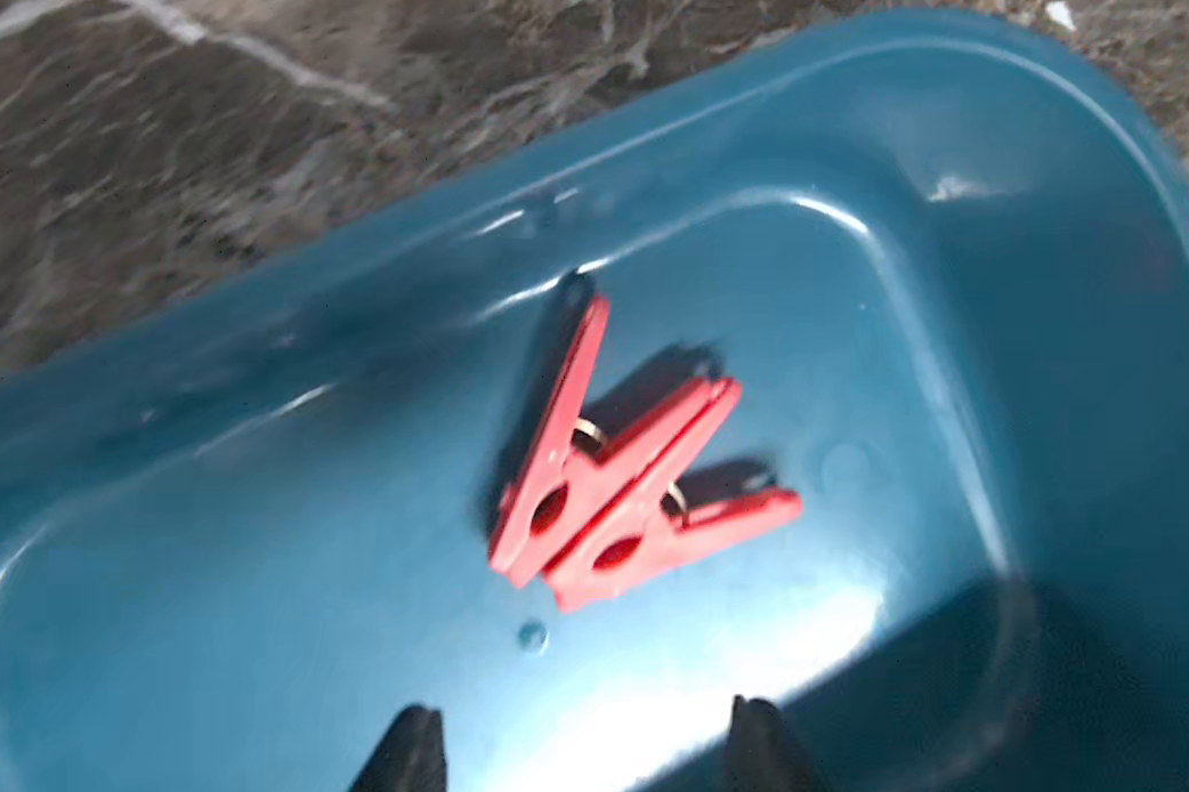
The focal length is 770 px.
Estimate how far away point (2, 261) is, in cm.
15.6
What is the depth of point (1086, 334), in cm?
14.1
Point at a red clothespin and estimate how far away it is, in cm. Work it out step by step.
Position in the image: (590, 531)
Endpoints: (593, 600), (709, 379)
Size in the image = sqrt((709 - 593)^2 + (600 - 379)^2) = 250 px
Real size ≈ 4.9 cm
Depth = focal length * real size / size in the image = 770 * 4.9 / 250 = 15.1 cm
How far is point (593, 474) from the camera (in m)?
0.157
